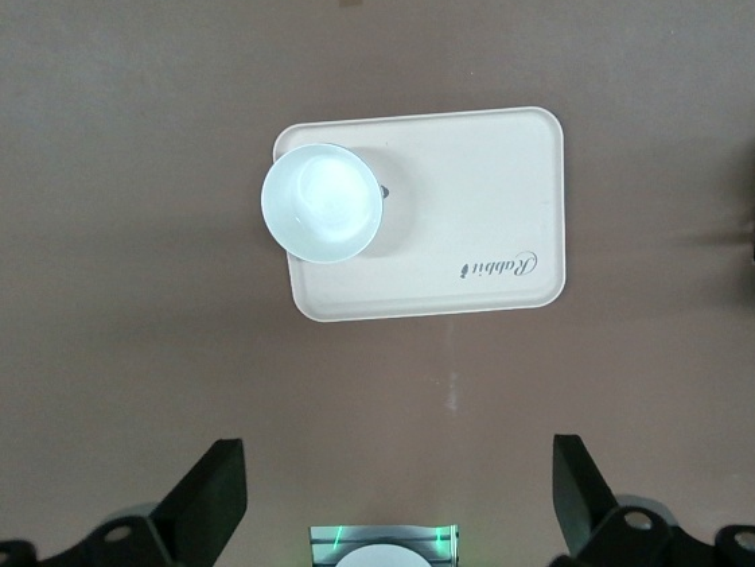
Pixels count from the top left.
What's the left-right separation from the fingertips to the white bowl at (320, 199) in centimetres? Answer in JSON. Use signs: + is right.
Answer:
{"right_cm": -11.1}
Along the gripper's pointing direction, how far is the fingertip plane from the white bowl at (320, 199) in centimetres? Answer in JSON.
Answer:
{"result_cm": 39.8}
